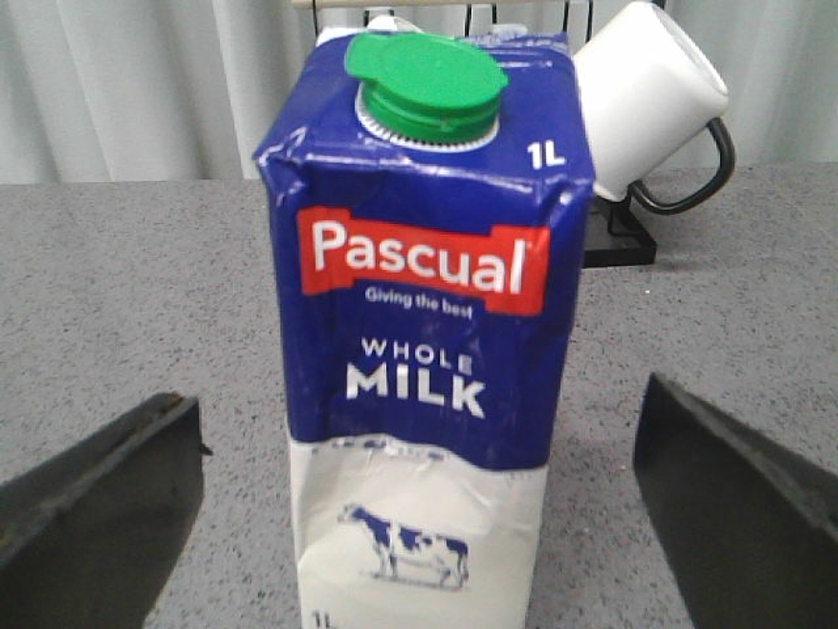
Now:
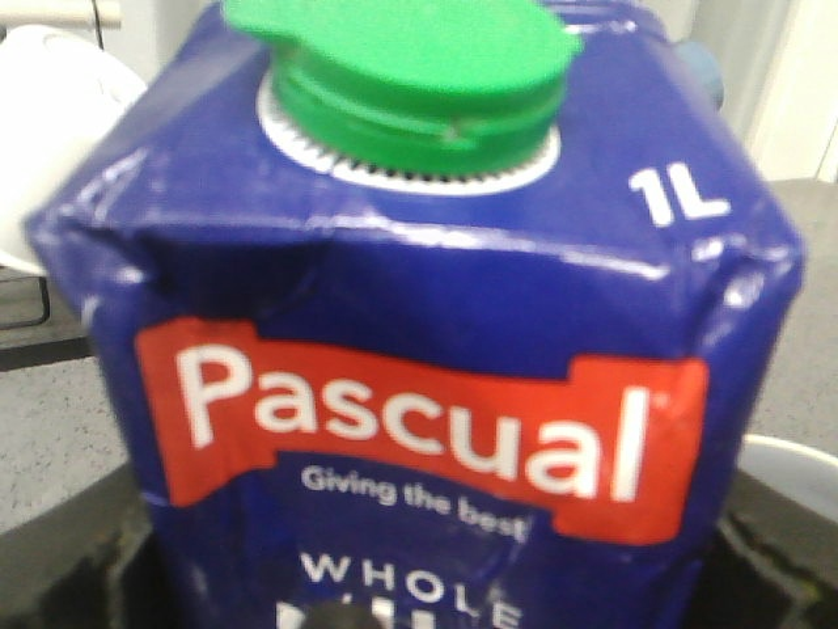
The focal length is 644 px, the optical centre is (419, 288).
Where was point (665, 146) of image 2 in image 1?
moved
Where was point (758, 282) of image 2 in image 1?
moved
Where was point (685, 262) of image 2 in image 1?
moved
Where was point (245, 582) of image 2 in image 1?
on the gripper
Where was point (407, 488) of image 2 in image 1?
moved
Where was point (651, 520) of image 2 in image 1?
moved
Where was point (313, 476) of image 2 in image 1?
moved
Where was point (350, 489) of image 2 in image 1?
moved
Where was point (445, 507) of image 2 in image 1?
moved
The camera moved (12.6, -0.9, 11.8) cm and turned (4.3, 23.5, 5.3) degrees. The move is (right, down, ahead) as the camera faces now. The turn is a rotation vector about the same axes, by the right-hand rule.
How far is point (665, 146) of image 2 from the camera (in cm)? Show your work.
Same point in image 1: it moved, so can't triangulate
Estimated depth ≈ 6.0 cm
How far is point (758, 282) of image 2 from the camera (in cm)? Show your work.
Same point in image 1: it moved, so can't triangulate
Estimated depth ≈ 5.1 cm
